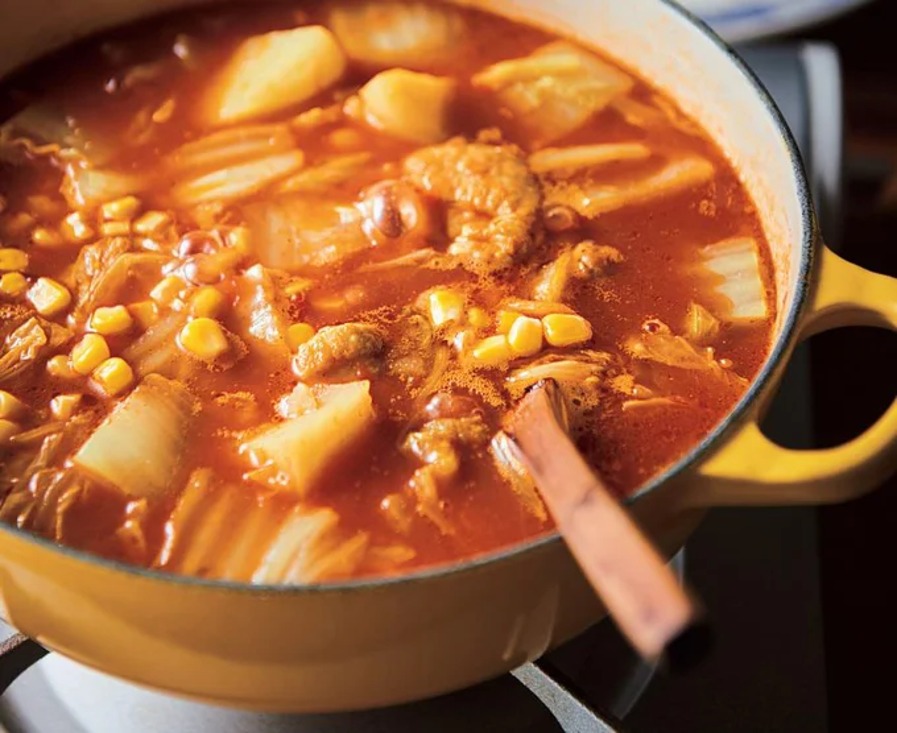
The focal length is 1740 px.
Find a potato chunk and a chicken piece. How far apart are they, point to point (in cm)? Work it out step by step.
Potato chunk: at (273, 74), depth ≈ 54.2 cm
Chicken piece: at (482, 198), depth ≈ 50.2 cm
Gap across the image ≈ 7.7 cm
Depth gap = 54.2 − 50.2 = 4.0 cm
Total distance = √(gap across the image² + depth gap²) = √(7.7² + 4.0²) = 8.7 cm
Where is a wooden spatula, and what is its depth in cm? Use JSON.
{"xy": [604, 535], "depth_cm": 37.0}
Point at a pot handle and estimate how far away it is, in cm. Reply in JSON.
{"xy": [815, 467], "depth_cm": 39.0}
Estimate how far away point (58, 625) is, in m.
0.400
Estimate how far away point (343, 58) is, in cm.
55.5
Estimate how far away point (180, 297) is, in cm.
47.8
